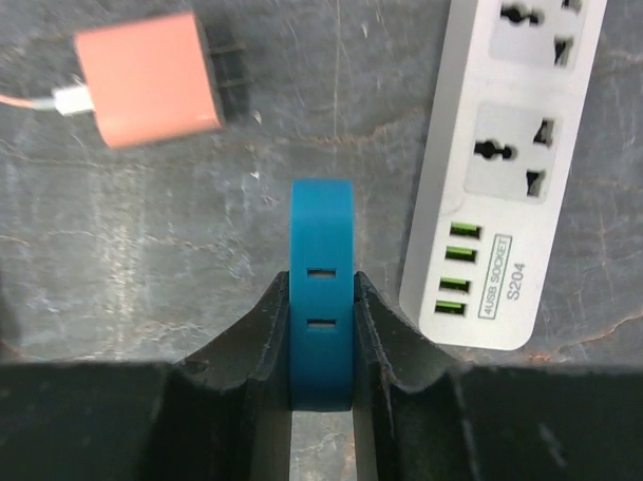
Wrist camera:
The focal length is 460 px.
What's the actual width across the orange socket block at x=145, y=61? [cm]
About 4.3 cm
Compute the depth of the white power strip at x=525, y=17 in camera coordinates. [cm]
About 16.5 cm
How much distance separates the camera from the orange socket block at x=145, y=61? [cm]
About 15.8 cm
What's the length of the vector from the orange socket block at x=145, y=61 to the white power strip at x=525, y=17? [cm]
About 13.7 cm
